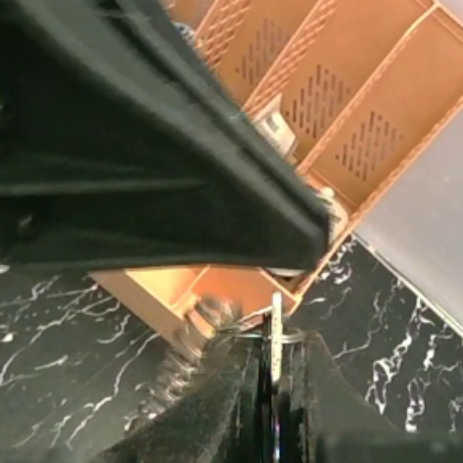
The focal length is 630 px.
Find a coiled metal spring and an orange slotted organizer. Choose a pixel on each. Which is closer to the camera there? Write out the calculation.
Coiled metal spring: pixel (211, 316), depth ≈ 58.5 cm
Orange slotted organizer: pixel (265, 34), depth ≈ 70.7 cm
Compare the depths: 58.5 < 70.7
Answer: coiled metal spring
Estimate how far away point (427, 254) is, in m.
0.80
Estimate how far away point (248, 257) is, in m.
0.16
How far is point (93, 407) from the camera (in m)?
0.51
